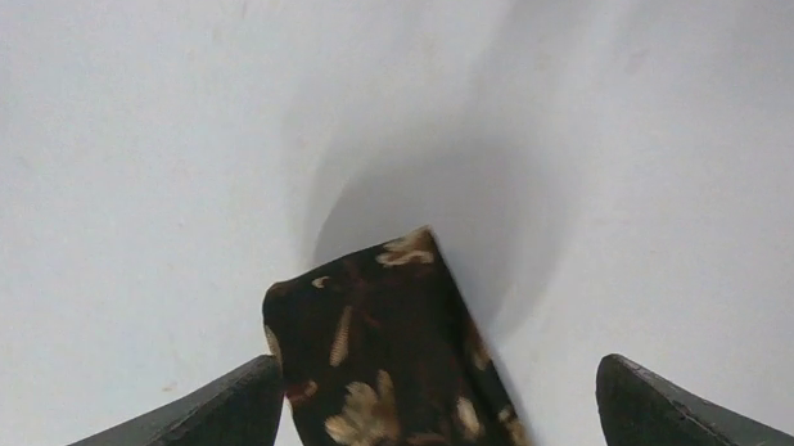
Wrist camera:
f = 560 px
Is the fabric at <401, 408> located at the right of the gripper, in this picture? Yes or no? no
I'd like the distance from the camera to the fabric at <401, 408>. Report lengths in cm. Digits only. 18.3
